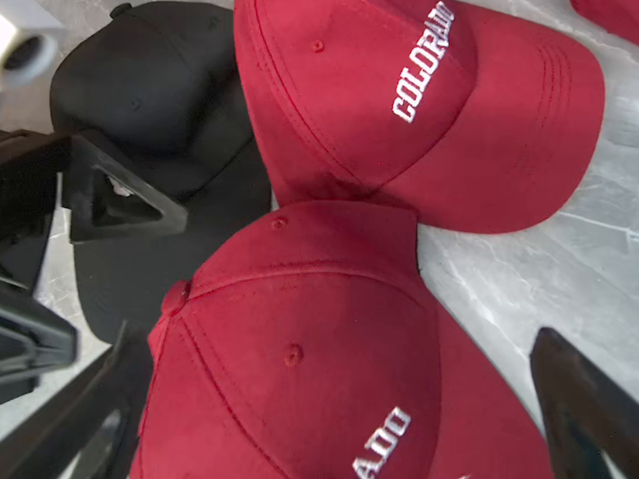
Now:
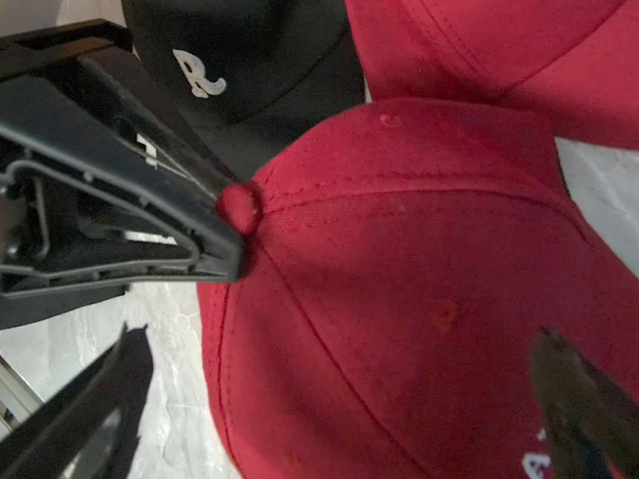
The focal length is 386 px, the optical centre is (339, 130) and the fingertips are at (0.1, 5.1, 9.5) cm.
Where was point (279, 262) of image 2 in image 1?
[193, 331]
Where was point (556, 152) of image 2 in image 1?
[416, 235]
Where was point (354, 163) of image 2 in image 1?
[262, 257]
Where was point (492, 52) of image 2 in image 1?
[362, 163]
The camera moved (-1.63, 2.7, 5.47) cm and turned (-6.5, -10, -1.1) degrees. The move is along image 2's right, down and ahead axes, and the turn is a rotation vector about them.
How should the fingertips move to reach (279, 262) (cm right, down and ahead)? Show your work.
Same point in image 1: (193, 331)
Lens distortion: small, but non-square pixels can throw off triangulation
Estimated depth ≈ 11.3 cm
Right of the camera ≈ -1.8 cm
Down from the camera ≈ 3.6 cm
Offset = (right, down, depth) - fingertips = (-1.8, 3.6, 11.3) - (0.1, 5.1, 9.5) = (-1.9, -1.5, 1.8) cm
Between the fingers? no
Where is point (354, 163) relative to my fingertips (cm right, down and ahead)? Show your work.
Same point in image 1: (262, 257)
Lens distortion: small, but non-square pixels can throw off triangulation
Estimated depth ≈ 12.0 cm
Right of the camera = (x - centre x) * depth / focal length = (354 - 339) * 12.0 / 386 = 0.5 cm
Down from the camera = (y - centre y) * depth / focal length = (163 - 130) * 12.0 / 386 = 1.0 cm
Offset = (right, down, depth) - fingertips = (0.5, 1.0, 12.0) - (0.1, 5.1, 9.5) = (0.4, -4.1, 2.5) cm
Between the fingers? no
